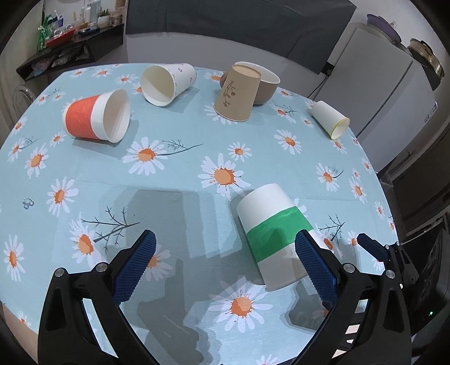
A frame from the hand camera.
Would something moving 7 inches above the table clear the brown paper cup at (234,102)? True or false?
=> True
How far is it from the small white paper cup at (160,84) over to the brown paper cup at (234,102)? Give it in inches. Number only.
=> 5.1
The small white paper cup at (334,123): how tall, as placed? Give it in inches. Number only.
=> 2.5
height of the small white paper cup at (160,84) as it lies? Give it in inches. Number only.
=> 2.7
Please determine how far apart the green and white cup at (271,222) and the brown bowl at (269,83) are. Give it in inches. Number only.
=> 10.1
